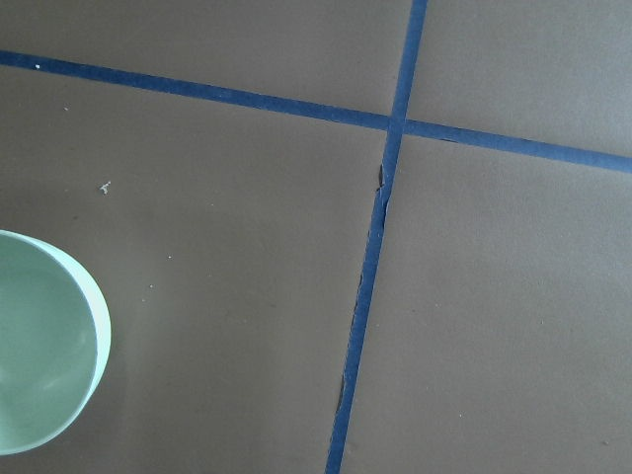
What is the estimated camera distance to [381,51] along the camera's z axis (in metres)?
0.307

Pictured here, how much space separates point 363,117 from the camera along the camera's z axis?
310 millimetres

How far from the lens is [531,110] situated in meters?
0.307

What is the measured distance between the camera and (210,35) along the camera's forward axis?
0.310m

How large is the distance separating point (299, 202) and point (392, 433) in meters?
0.174

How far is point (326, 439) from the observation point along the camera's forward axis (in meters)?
0.322

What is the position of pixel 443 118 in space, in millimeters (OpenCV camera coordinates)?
(86, -79, 309)

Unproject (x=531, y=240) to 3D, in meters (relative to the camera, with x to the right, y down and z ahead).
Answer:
(0.146, 0.003, 0.311)

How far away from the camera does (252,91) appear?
0.311 m

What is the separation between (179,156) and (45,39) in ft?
0.400

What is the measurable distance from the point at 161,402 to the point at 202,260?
0.106m

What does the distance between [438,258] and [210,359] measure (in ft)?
0.571

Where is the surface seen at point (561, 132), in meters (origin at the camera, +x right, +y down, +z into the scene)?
(0.164, -0.069, 0.307)

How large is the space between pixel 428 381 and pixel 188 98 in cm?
25.6

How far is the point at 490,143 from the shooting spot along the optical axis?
30.9cm

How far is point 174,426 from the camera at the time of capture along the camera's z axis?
32.4 centimetres

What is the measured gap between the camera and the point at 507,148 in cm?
30.9

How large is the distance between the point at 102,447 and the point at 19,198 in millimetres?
186
